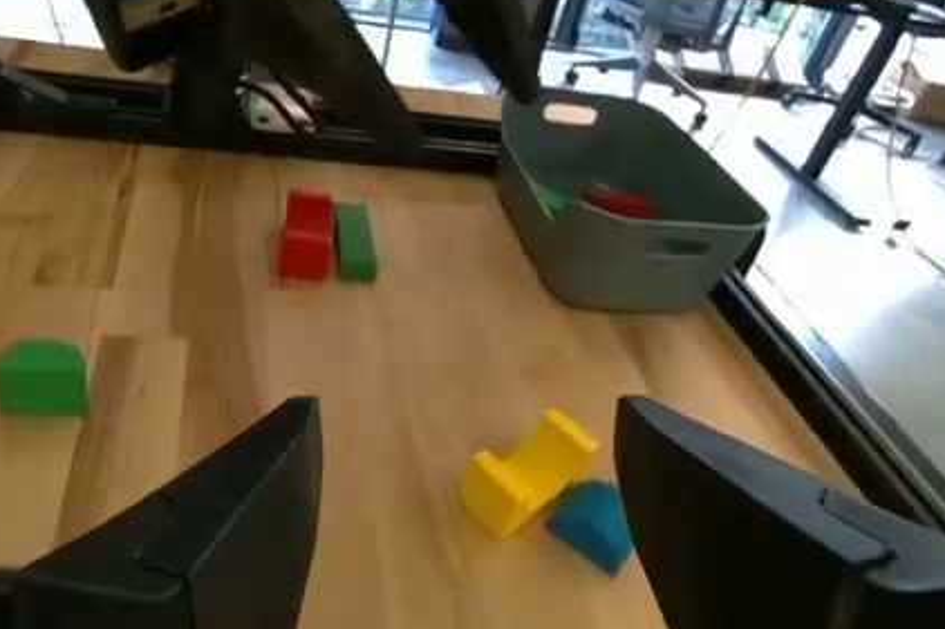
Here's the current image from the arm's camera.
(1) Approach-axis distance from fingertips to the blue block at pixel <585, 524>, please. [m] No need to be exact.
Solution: Still 0.17 m.
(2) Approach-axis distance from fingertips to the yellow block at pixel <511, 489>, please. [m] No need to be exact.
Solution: Still 0.17 m.
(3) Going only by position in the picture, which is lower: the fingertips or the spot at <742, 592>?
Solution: In the picture, the spot at <742, 592> appears lower than the fingertips.
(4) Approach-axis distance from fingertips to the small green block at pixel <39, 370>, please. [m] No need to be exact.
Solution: Still 0.19 m.
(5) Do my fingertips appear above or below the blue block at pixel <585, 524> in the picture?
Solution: In the picture, the fingertips are above the blue block at pixel <585, 524>.
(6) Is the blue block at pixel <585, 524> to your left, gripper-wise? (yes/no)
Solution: No
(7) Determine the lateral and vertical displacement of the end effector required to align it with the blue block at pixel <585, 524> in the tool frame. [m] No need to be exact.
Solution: To center the blue block at pixel <585, 524> on the tool axis, the gripper moves 0.07 m right and 0.15 m down.
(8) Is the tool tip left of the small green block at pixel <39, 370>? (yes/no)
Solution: No
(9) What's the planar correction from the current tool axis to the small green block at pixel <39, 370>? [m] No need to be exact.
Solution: Move the gripper 0.17 m left and 0.08 m down.
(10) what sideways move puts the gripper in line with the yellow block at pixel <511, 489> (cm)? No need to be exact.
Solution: 3 cm right, more or less.
